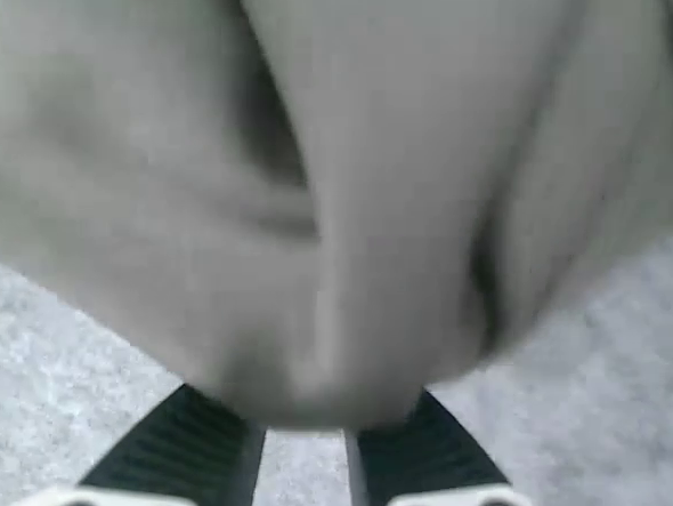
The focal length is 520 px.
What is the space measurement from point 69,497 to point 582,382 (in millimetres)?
133

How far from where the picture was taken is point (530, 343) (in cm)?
14.2

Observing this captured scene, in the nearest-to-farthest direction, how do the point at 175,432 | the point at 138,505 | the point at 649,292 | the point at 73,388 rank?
the point at 138,505 → the point at 175,432 → the point at 649,292 → the point at 73,388

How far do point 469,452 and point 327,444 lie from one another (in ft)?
0.314

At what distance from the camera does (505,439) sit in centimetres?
16.5

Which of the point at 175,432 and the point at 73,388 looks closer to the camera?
the point at 175,432

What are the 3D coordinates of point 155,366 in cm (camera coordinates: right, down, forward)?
(-5.6, 3.5, 16.1)

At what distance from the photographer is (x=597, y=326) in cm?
13.9

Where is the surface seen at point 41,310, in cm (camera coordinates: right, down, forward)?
(-8.7, 1.7, 15.2)

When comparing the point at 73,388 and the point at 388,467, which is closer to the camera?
the point at 388,467

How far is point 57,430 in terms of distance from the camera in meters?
0.181

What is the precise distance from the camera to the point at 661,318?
13.6 centimetres

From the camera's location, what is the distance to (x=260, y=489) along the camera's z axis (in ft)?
0.627

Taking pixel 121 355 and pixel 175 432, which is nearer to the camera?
pixel 175 432

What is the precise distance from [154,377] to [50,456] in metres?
0.064

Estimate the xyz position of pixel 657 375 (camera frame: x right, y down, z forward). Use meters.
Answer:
(0.089, 0.034, 0.146)

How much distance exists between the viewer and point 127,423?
0.176 meters

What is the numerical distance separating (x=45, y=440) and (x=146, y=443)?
0.411ft

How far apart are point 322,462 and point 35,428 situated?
0.101 metres

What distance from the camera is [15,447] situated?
18.7cm

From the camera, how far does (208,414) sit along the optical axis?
0.329 ft

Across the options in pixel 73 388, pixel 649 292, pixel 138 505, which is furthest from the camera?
pixel 73 388

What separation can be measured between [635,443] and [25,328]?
0.624 ft
